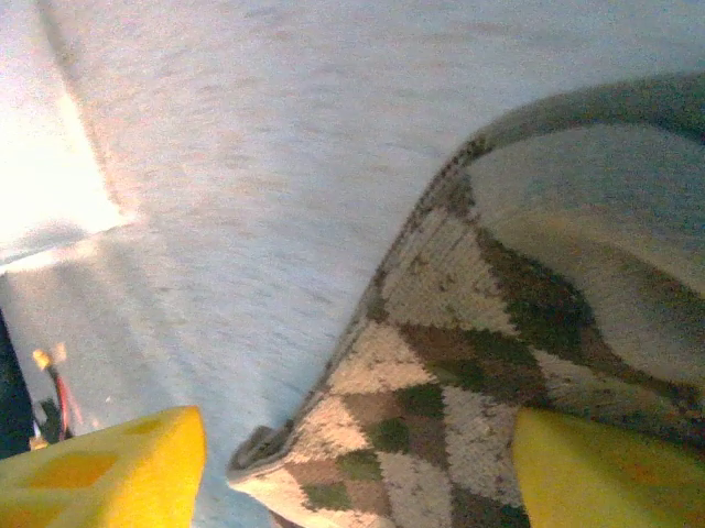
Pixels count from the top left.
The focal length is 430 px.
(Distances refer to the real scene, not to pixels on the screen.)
The estimated distance from the point at (499, 285) to the point at (263, 262) is 86 millimeters.
The point at (263, 262) appears at a camera distance of 146 millimeters.
In this image, the depth of the point at (599, 267) is roughly 73 millimeters.
The range from the camera to the point at (499, 285) is 83 millimeters.
The distance between the lens and the point at (199, 428) is 91 millimeters.
Measured in 3D, the distance from the point at (599, 267) to the point at (199, 428) is 84 millimeters.
